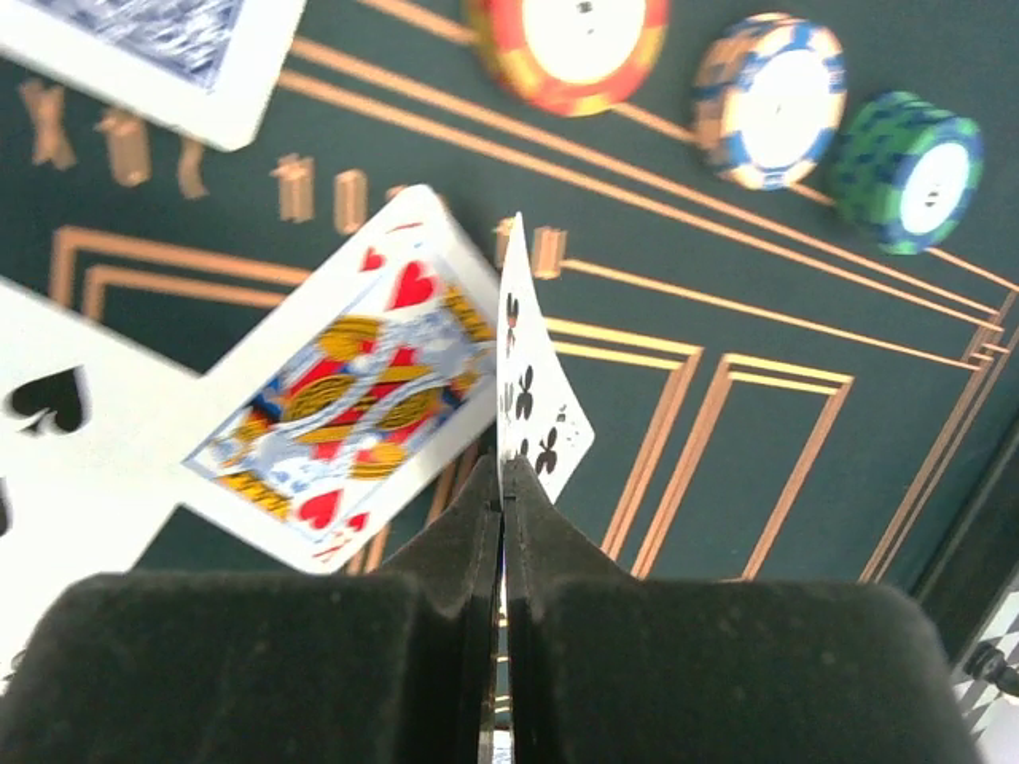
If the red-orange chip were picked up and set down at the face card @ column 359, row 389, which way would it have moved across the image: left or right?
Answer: Left.
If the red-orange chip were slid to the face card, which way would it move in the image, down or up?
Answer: Down.
